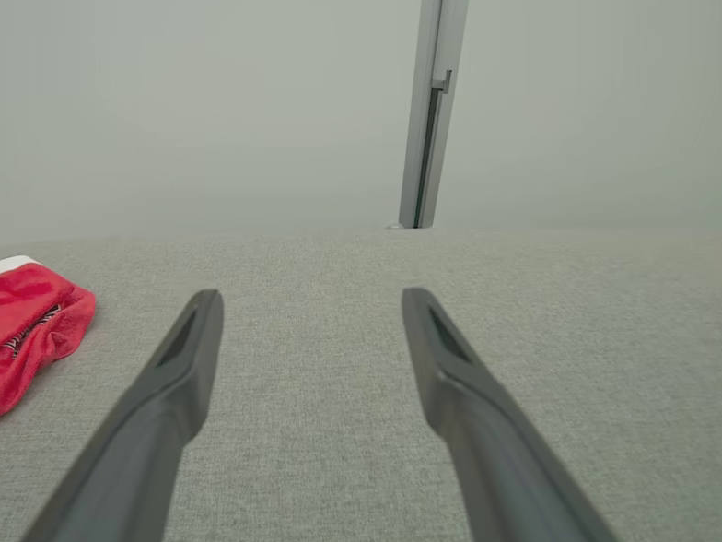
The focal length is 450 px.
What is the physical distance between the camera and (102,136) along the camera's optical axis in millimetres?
693

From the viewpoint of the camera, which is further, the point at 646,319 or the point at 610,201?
the point at 610,201

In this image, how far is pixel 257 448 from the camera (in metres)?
0.225

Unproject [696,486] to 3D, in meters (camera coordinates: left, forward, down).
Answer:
(-0.164, 0.226, 0.106)

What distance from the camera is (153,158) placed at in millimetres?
721

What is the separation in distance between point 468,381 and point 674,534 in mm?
203

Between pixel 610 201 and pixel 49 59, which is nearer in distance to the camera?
pixel 49 59

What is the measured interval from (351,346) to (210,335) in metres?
0.216

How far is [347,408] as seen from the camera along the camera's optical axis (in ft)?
0.823

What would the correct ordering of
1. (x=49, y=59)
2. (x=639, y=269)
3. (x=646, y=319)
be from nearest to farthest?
(x=646, y=319)
(x=639, y=269)
(x=49, y=59)

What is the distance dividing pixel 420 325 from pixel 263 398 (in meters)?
0.183

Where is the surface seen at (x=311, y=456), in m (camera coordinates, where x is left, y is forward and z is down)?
(0.025, 0.224, 0.093)

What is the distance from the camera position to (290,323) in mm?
317

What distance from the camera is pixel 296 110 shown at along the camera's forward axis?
0.716m

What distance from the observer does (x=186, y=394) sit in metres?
0.074

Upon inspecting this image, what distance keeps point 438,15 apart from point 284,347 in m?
0.610

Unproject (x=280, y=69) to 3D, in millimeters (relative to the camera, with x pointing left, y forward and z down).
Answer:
(124, 685, -311)

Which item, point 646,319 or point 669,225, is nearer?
point 646,319

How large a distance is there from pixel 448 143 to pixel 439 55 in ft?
0.450

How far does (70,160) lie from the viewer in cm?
70.4

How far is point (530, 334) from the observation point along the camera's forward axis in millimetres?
321

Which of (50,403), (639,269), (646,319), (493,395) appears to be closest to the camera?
(493,395)

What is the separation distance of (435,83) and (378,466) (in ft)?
2.146
